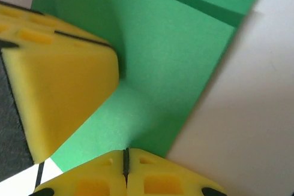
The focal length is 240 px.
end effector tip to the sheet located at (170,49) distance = 5cm
